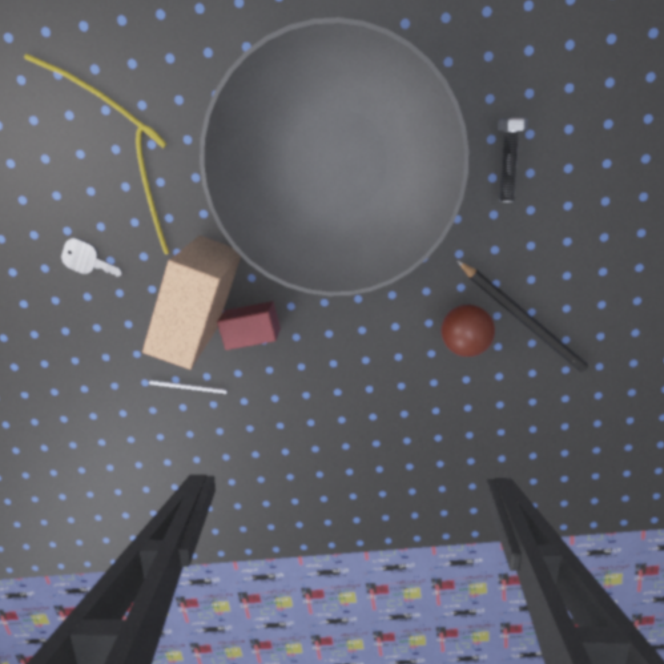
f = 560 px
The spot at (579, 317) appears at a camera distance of 46.9 centimetres.
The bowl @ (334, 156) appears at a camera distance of 42.6 centimetres.
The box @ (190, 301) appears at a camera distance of 39.6 centimetres.
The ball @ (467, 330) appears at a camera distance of 43.5 centimetres.
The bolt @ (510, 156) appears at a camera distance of 41.1 centimetres.
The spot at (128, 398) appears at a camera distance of 52.1 centimetres.
